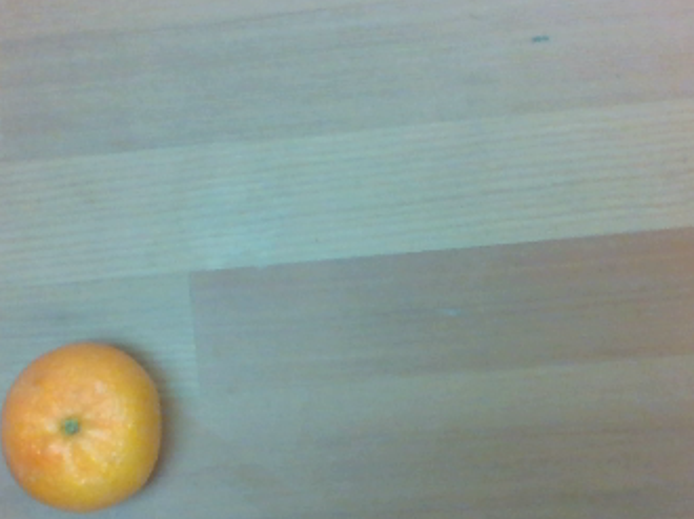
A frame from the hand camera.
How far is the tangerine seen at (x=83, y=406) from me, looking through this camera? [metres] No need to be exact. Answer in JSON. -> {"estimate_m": 0.41}
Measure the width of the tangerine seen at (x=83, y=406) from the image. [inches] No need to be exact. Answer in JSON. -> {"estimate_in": 2}
